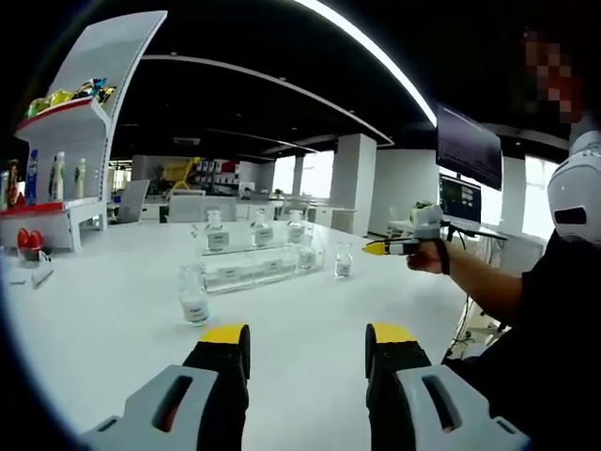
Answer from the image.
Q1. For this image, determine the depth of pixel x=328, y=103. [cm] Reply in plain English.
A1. Along the camera's viewing axis, pixel x=328, y=103 is 302.9cm out.

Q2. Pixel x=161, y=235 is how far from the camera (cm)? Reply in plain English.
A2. Pixel x=161, y=235 sits 67.5cm from the camera.

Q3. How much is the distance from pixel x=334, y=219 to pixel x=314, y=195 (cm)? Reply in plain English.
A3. The vector from pixel x=334, y=219 to pixel x=314, y=195 has a length of 134.2cm.

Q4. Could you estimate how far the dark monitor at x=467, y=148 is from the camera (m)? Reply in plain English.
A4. Seen from the camera, the dark monitor at x=467, y=148 lies at a depth of 0.694m.

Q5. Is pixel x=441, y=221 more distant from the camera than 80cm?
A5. No.

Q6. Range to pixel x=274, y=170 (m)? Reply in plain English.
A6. The estimated depth of pixel x=274, y=170 from the camera is 5.629m.

